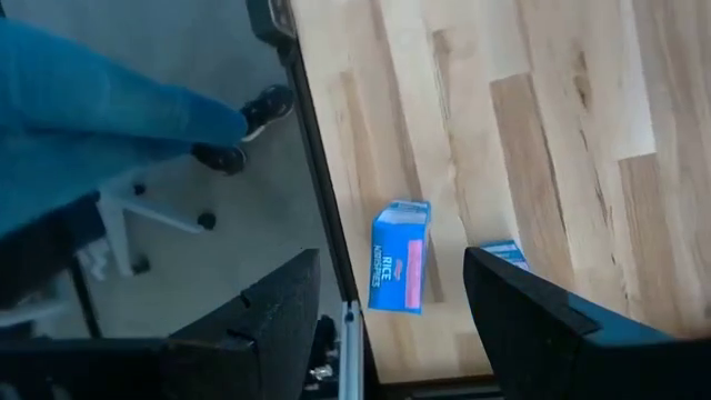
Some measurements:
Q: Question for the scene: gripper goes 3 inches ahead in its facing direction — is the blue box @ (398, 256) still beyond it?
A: Yes
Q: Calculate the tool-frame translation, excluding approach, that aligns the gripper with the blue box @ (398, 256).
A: The gripper should go 16 millimetres to the right and 78 millimetres down.
